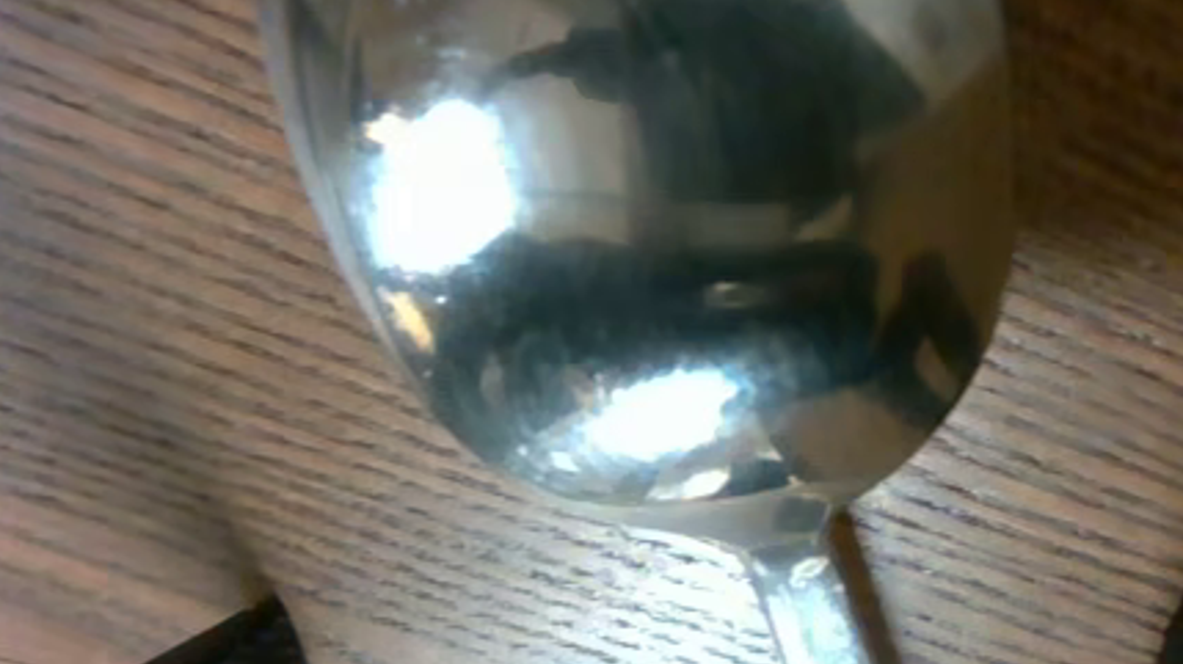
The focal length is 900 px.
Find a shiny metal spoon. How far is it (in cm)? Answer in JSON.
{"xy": [635, 39], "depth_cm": 4.8}
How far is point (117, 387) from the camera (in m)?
0.08
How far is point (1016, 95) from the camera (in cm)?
6.3
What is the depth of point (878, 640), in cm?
9.6
